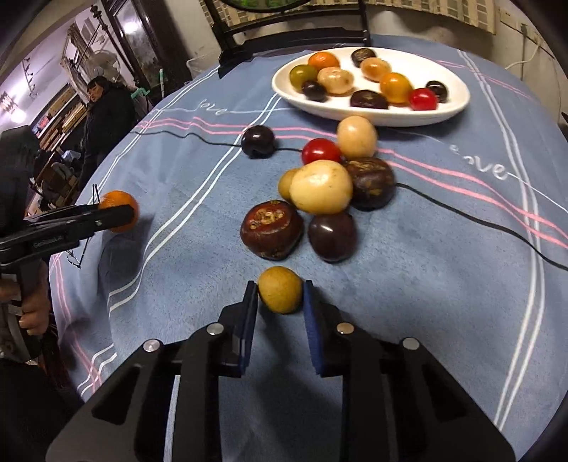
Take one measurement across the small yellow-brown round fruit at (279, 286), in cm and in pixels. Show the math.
Actual size ≈ 2.6 cm
Edges: (278, 313), (281, 266)
Size in the image = √((281 − 278)² + (313 − 266)²) = 47 px
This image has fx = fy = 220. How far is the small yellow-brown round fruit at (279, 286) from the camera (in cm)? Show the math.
Depth = focal length × actual size / size in the image = 220 × 2.6 / 47 = 12.2 cm
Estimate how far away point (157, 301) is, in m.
0.149
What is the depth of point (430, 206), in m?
0.131
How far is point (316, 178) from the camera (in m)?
0.122
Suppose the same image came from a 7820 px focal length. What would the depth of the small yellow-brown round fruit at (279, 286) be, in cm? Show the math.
Depth = focal length × actual size / size in the image = 7820 × 2.6 / 47 = 432.6 cm
